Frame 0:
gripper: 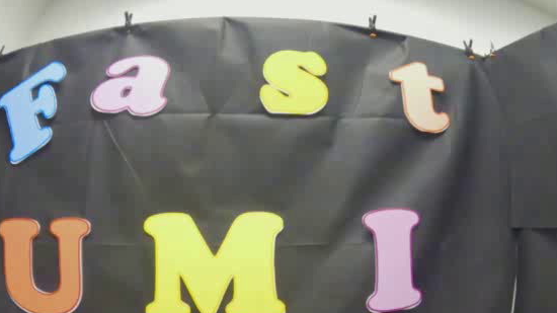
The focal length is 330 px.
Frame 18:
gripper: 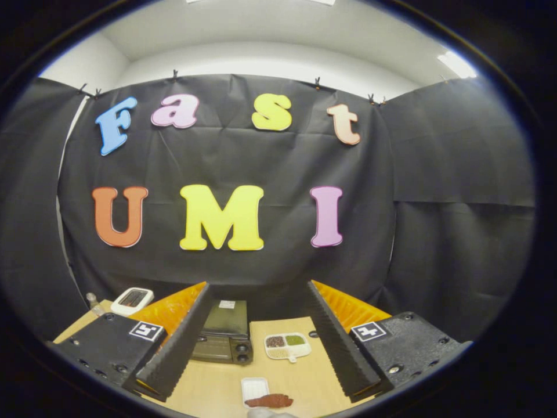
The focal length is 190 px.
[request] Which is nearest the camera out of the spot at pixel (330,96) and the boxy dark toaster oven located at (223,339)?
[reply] the boxy dark toaster oven located at (223,339)
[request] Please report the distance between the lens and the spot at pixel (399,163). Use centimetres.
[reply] 83.1 cm
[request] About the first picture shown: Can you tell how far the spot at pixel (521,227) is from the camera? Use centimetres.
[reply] 75.0 cm
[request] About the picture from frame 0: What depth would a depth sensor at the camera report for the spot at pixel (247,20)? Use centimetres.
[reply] 99.1 cm
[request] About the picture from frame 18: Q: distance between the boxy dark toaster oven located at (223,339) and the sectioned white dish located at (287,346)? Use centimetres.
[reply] 29.8 cm
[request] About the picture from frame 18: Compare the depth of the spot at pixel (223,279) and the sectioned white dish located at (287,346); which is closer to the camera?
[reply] the sectioned white dish located at (287,346)
